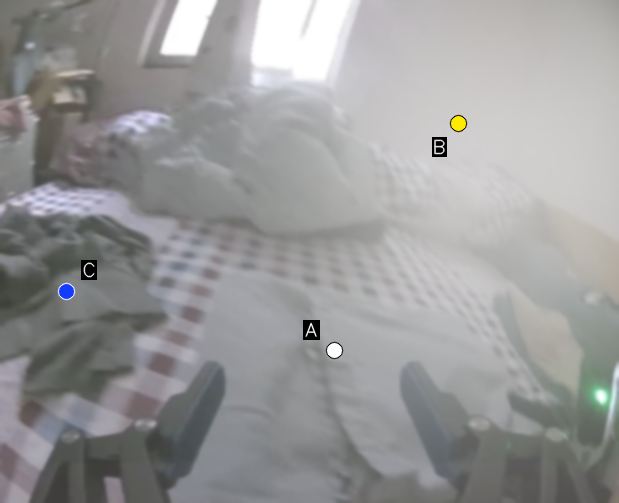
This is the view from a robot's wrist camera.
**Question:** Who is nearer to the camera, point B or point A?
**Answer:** point A

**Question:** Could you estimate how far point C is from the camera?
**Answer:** 218 mm

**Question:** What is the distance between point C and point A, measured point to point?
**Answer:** 281 mm

